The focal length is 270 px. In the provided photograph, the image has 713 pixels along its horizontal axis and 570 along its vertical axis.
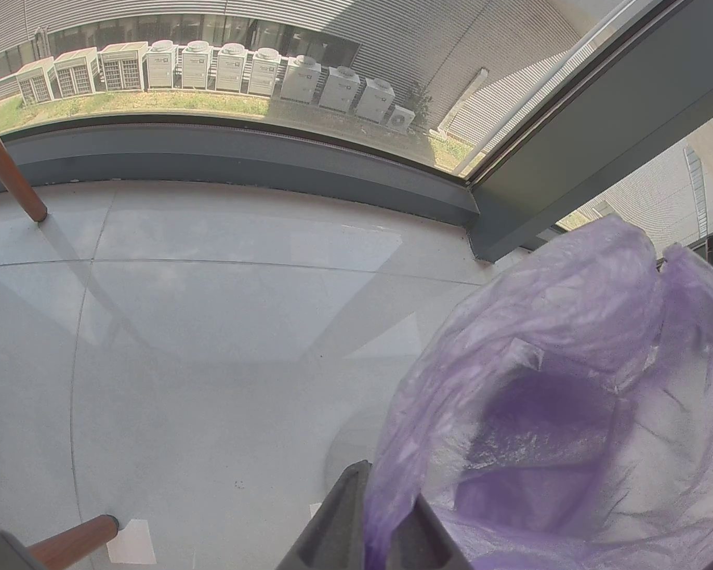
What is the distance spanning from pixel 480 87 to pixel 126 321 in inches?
23.45

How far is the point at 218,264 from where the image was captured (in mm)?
335

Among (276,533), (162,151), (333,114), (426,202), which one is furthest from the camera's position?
(426,202)

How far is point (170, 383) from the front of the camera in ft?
0.829

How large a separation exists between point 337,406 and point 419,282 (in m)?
0.248

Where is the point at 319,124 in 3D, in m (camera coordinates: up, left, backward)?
(0.266, 0.061, -0.421)

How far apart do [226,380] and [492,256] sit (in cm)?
52.5

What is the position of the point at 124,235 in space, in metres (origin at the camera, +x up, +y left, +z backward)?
(0.079, 0.314, -0.305)

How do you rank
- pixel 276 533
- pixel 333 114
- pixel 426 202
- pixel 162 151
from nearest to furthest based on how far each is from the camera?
pixel 276 533
pixel 162 151
pixel 333 114
pixel 426 202

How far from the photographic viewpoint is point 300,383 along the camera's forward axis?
1.004 ft

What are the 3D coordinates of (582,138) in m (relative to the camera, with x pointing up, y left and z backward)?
(0.241, -0.341, -0.319)

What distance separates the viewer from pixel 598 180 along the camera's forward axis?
0.316 m

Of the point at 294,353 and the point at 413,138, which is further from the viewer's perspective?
the point at 413,138

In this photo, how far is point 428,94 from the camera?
38.4cm

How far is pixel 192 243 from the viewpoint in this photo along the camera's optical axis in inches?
13.16

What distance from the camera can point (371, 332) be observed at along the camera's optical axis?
1.236 ft

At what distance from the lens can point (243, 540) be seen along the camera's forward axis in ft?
0.657

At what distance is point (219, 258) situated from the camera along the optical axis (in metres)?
0.339

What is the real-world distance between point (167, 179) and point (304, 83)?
0.244 metres

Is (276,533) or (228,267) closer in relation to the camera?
(276,533)

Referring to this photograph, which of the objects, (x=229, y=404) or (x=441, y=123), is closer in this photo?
(x=229, y=404)

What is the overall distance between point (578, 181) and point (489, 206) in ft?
0.602

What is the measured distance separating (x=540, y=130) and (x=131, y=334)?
0.676m
